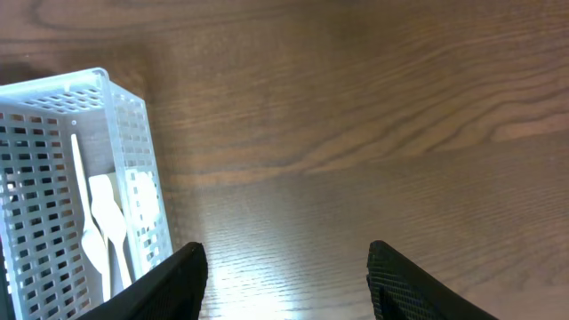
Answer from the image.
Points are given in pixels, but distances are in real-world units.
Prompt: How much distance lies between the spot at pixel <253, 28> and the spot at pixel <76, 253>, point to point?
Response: ~33.7 cm

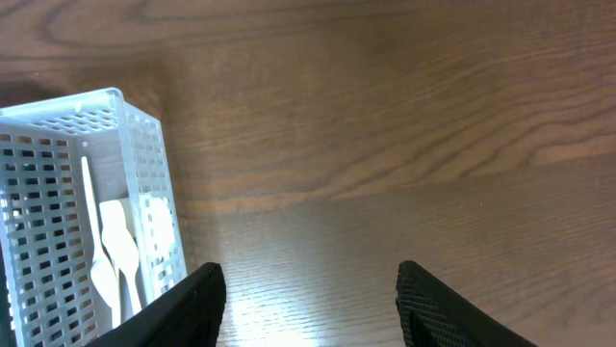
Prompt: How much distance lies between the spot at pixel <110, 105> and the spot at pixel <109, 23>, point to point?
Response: ~15.1 cm

